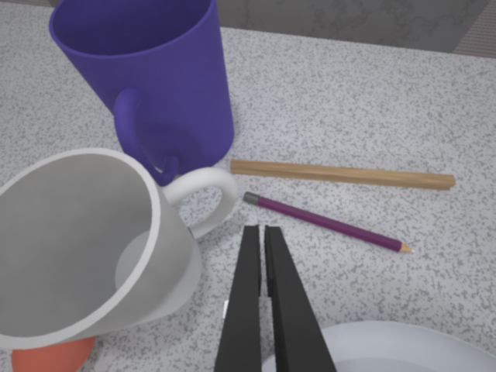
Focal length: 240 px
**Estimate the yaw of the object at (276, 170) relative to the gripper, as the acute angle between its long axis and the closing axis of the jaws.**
5°.

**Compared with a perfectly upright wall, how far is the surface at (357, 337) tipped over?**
59°.

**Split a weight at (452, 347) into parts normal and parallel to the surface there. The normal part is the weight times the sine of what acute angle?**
48°.

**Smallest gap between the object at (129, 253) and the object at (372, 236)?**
27mm.

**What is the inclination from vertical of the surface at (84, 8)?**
1°.

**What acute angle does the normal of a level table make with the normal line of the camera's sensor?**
27°.

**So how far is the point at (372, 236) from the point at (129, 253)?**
179mm.

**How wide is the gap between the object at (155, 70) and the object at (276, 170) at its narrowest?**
12mm.

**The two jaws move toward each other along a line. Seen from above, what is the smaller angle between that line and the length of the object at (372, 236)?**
19°.

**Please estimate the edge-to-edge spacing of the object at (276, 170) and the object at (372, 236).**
18mm.

